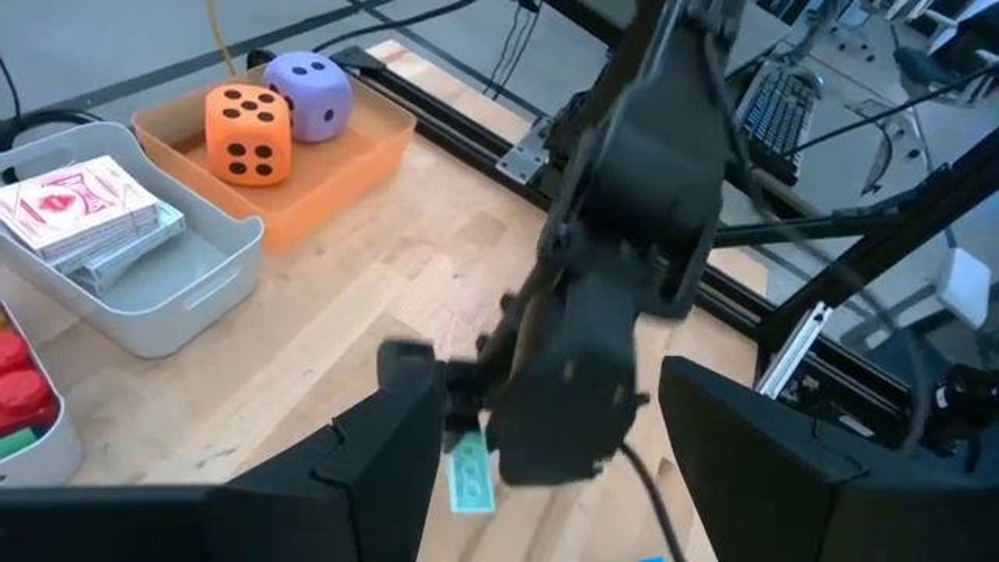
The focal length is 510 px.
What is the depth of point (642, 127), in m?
0.242
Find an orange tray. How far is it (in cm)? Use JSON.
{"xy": [175, 119], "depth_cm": 53.3}
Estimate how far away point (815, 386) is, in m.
0.683
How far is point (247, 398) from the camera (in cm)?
42.8
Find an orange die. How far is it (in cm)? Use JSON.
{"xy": [247, 119], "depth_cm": 51.6}
